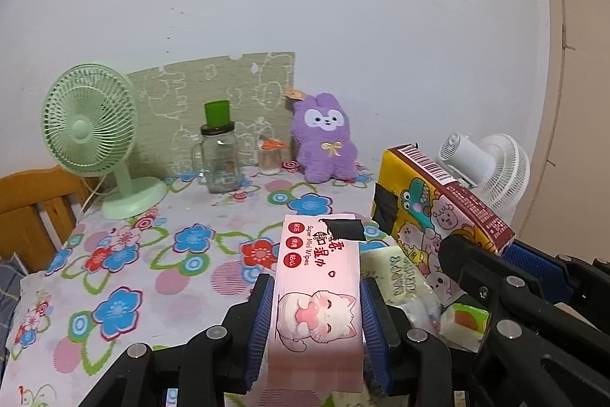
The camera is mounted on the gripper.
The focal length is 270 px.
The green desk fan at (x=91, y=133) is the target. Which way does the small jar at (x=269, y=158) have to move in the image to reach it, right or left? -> Left.
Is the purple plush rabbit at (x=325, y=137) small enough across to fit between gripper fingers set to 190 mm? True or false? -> True.
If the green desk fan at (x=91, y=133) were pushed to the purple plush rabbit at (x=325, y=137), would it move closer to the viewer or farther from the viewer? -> Farther.
